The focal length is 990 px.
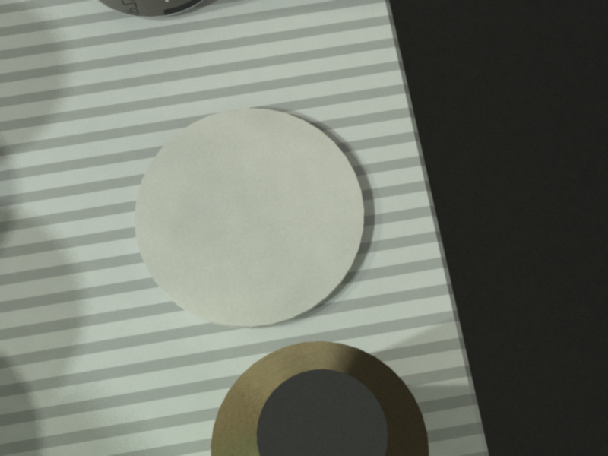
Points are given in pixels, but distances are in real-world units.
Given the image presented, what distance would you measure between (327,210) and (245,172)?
0.034 metres

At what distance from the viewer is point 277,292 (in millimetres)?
363

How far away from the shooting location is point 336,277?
0.364 meters

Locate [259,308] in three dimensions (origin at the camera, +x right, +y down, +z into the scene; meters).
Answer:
(-0.016, 0.029, 0.361)

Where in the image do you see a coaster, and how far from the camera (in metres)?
[249, 218], 0.371 metres

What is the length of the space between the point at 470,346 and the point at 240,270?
2.702 ft

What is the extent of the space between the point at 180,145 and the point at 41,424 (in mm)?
115

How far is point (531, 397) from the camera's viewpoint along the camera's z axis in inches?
44.59

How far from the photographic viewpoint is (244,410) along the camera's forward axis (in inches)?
10.03

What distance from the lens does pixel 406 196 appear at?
14.88 inches

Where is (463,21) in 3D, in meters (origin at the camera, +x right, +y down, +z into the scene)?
(0.205, -0.266, 1.276)

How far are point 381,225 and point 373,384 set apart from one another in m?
0.127

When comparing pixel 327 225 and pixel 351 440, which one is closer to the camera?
pixel 351 440

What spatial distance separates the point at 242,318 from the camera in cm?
36.0

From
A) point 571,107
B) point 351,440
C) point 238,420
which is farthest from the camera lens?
point 571,107

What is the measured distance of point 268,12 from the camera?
40.1 centimetres

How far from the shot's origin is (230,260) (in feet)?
1.201
